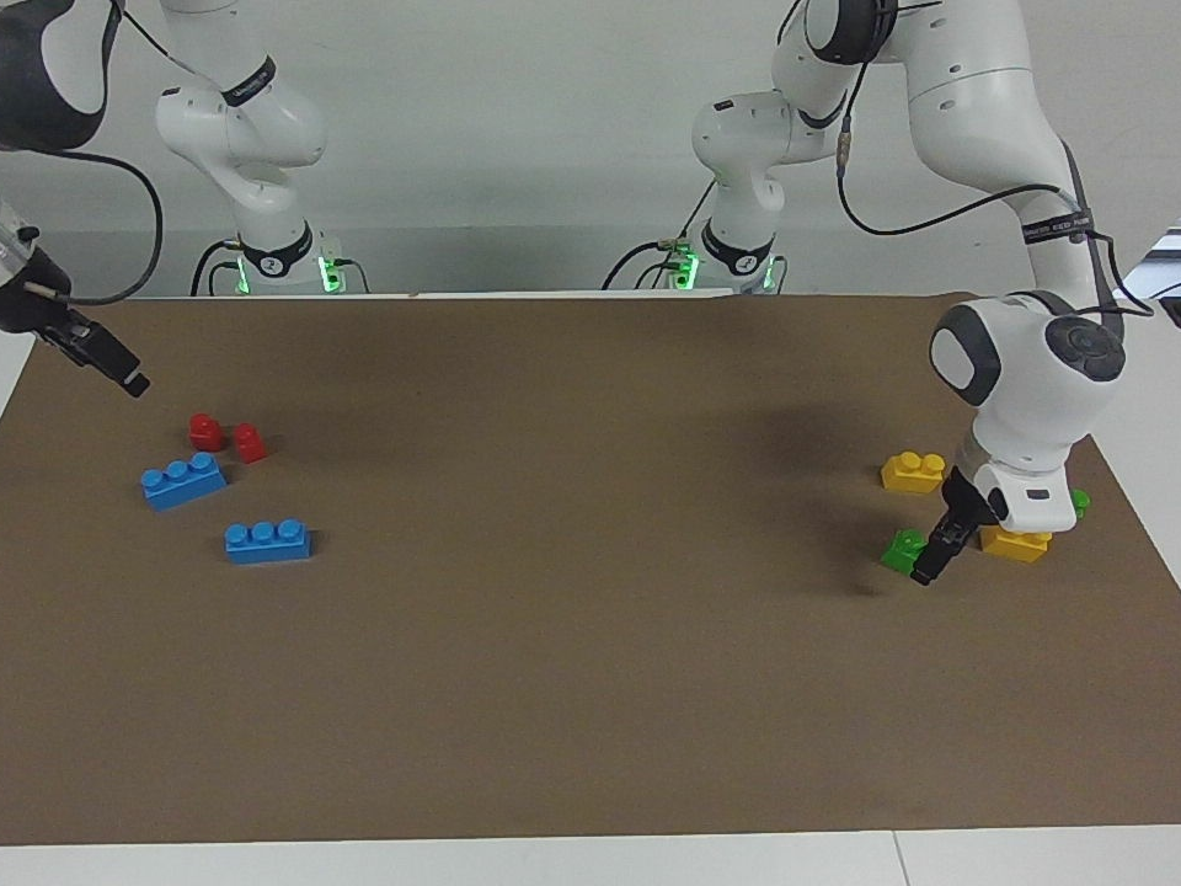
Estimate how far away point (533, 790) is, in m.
0.811
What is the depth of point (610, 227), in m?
1.929
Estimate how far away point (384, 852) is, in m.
0.773
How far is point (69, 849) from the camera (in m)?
0.768
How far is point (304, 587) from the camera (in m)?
0.942
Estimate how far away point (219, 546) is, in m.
0.961
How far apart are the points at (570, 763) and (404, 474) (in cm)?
43.2
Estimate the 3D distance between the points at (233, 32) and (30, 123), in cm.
53.8
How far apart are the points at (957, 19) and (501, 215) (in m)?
1.251
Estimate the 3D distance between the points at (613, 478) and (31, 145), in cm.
74.1
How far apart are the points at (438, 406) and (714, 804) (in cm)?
62.5
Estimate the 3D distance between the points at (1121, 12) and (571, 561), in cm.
165.5
